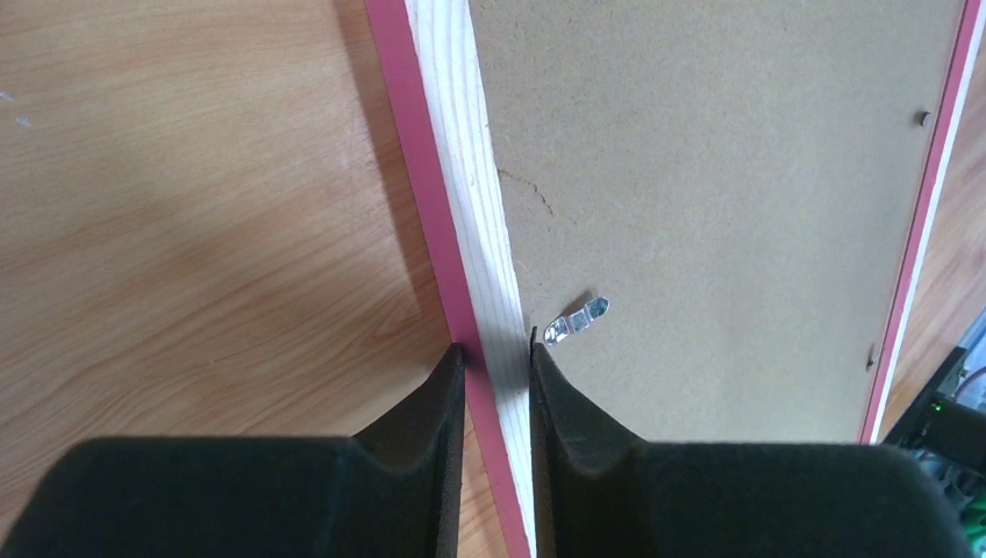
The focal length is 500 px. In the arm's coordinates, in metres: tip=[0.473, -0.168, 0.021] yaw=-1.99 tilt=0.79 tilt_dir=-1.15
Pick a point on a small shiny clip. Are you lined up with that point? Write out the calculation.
Small shiny clip: at (570, 324)
Spot straight below the gripper: (499, 346)
Gap right in the picture ~ 0.031 m
Gap up in the picture ~ -0.001 m
Picture right, in the arm's axes = (cos(yaw), sin(yaw)) = (cos(-1.99), sin(-1.99)) = (-0.407, -0.913)
Picture up, in the arm's axes = (-sin(yaw), cos(yaw)) = (0.913, -0.407)
Move = gap right * picture right + gap up * picture up = 0.031 * (-0.407, -0.913) + (-0.001) * (0.913, -0.407) = (-0.014, -0.028) m
Goal = tip + move = (0.473, -0.168) + (-0.014, -0.028) = (0.459, -0.196) m
Length of the move = sqrt((-0.014)**2 + (-0.028)**2) = 0.031 m
Lined up (within 0.02 m)? 0.031 >= 0.02, so no
